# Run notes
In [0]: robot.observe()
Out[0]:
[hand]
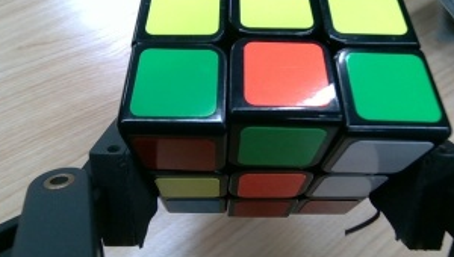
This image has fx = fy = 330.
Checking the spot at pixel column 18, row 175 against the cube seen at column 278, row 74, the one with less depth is the cube seen at column 278, row 74.
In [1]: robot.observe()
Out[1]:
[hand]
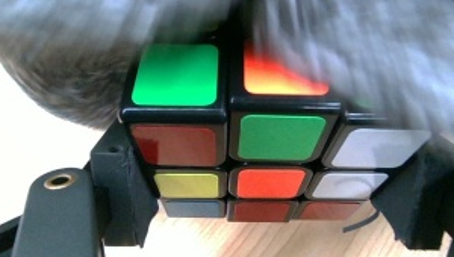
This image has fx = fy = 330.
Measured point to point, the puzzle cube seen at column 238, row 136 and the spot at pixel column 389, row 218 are 4.8 cm apart.
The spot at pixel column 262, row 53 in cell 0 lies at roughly 6.9 cm from the camera.
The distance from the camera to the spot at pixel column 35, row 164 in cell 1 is 16.5 cm.
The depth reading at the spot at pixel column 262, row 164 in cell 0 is 7.6 cm.
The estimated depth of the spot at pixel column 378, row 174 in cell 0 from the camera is 8.0 cm.
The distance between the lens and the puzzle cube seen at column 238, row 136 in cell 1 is 7.2 cm.
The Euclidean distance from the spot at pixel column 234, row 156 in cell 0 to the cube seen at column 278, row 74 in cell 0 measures 2.1 cm.
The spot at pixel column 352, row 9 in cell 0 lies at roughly 7.4 cm from the camera.
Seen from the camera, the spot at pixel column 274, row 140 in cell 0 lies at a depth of 6.8 cm.
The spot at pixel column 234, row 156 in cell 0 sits 7.4 cm from the camera.
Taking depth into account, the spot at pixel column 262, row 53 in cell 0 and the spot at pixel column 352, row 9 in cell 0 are 2.4 cm apart.
